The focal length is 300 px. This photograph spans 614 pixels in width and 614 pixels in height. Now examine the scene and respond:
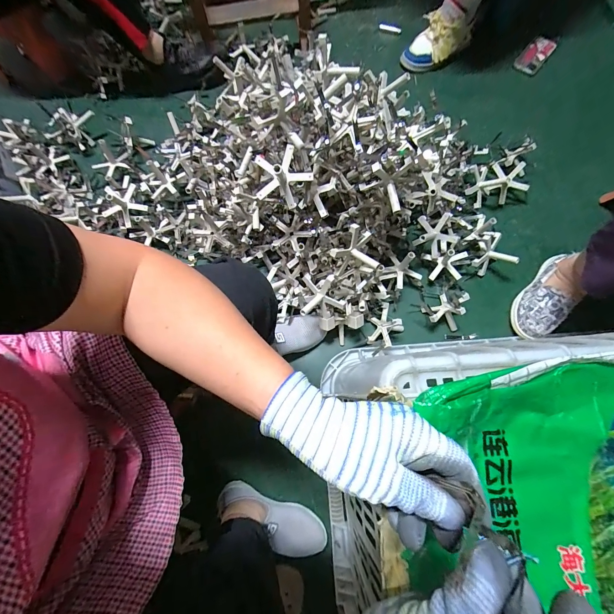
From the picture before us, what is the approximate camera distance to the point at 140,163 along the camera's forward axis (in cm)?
90.7

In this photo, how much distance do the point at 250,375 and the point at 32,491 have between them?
18.2 cm

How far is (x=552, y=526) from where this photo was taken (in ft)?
1.00

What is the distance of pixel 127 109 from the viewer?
97.2cm

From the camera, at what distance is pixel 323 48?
1.807 feet

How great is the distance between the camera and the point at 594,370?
0.33 metres

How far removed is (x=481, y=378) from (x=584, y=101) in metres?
1.13

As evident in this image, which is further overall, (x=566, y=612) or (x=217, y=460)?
(x=217, y=460)

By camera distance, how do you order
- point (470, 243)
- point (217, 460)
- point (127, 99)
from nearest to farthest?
point (217, 460) → point (470, 243) → point (127, 99)

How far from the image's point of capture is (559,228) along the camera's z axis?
0.81 m

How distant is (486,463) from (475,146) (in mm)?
803

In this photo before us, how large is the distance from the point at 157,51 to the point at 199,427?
3.568 feet

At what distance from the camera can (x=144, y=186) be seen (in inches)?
32.03

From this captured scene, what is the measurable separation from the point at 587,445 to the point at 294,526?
1.676ft

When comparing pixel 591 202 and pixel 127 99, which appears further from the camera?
pixel 127 99

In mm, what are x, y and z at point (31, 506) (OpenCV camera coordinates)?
(-204, 148, 221)

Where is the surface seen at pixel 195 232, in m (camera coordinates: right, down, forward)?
(-0.259, -0.173, 0.694)

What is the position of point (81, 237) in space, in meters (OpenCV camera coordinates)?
(-0.175, -0.054, 0.232)

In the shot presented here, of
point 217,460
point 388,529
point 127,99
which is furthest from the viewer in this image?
point 127,99

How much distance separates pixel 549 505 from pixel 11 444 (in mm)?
481

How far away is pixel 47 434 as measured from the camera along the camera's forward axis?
23.4 centimetres

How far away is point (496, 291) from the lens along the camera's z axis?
785 mm

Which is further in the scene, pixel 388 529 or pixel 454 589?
pixel 388 529
